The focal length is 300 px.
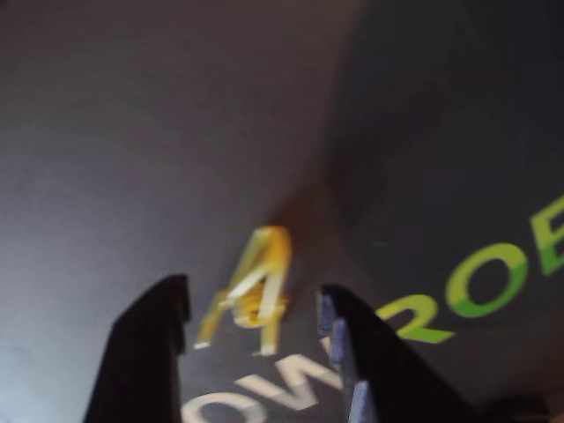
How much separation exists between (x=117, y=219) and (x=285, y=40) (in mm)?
107

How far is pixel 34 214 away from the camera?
14.4 cm

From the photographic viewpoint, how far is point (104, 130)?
13.0cm

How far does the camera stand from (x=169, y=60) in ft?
0.393

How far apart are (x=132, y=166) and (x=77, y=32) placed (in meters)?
0.052

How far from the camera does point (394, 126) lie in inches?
5.27

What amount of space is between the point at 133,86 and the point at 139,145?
0.076 ft

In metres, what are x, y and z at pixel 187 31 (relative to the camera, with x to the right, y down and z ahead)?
(-0.026, -0.076, 0.116)

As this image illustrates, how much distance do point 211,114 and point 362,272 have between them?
4.38 inches

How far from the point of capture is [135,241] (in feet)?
0.500

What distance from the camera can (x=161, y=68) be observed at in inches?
4.75

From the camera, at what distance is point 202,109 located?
12.8cm

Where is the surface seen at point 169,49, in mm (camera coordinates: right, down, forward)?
(-34, -70, 118)

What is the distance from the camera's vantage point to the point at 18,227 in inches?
5.74

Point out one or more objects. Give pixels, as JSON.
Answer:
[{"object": "tiny yellow clip", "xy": [256, 292]}]
